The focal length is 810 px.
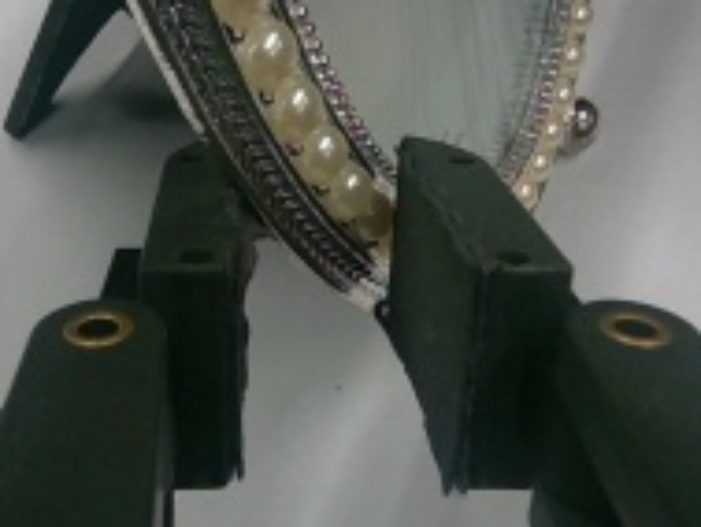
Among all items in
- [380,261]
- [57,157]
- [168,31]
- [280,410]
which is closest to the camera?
[168,31]

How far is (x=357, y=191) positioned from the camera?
0.094m

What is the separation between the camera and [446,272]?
0.279 feet

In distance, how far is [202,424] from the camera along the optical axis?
78 mm

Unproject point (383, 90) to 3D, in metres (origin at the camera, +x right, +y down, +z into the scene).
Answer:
(0.004, -0.023, 0.109)

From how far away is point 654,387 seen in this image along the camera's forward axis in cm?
7.0

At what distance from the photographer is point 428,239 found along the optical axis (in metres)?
0.090

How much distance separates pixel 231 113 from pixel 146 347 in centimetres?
2.6

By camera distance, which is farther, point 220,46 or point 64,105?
point 64,105

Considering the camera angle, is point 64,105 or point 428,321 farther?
point 64,105

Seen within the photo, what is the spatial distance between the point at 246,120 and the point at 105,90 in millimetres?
120

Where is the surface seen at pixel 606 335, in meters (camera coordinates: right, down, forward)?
(0.023, 0.006, 0.076)

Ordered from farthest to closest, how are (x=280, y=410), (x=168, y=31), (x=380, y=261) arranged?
1. (x=280, y=410)
2. (x=380, y=261)
3. (x=168, y=31)

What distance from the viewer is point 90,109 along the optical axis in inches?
7.30

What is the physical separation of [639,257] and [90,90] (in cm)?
12.9

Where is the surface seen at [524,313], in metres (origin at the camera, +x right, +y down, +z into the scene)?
(0.016, 0.005, 0.079)

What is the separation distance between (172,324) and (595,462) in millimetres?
39

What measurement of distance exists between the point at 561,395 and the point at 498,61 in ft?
0.275

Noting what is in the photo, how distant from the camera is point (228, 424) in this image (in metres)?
0.079

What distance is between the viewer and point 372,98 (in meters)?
0.107

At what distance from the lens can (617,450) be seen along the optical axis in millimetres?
66

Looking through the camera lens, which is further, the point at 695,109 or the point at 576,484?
the point at 695,109

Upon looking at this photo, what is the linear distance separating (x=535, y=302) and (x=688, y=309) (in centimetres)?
10.1
